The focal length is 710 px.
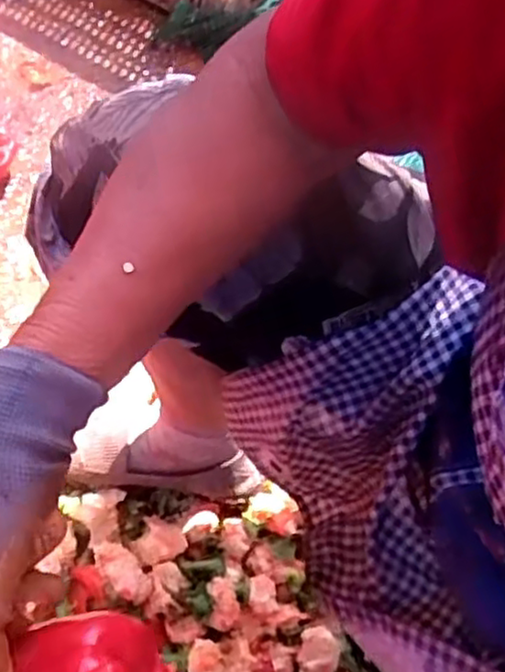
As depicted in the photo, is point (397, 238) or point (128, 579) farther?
point (128, 579)

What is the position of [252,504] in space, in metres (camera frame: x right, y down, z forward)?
(-0.003, 0.171, 0.751)

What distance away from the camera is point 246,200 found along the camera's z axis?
0.323 m

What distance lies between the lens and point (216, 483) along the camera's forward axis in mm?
712

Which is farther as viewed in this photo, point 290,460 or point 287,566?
point 287,566

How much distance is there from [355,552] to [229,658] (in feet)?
0.703

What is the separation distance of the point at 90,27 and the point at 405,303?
91.2 cm

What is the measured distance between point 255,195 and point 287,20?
0.077 metres

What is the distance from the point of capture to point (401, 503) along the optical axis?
487mm

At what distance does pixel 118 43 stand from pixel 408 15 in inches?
38.50

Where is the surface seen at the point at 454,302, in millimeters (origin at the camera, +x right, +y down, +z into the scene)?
(117, -21, 438)

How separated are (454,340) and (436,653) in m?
0.180

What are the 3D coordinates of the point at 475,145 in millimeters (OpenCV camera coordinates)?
(83, -73, 276)

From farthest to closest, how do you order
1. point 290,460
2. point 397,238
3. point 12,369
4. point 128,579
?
point 128,579, point 290,460, point 397,238, point 12,369

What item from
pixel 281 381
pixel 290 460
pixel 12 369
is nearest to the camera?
pixel 12 369

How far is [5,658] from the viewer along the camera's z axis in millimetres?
258

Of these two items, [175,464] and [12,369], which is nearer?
[12,369]

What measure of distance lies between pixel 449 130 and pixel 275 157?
78 millimetres

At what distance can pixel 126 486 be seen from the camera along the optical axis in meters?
0.740

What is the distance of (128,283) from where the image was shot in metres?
0.302

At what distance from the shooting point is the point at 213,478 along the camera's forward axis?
70.7 cm

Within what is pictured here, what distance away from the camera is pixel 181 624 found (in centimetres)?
69.4

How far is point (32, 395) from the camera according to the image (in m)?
0.280
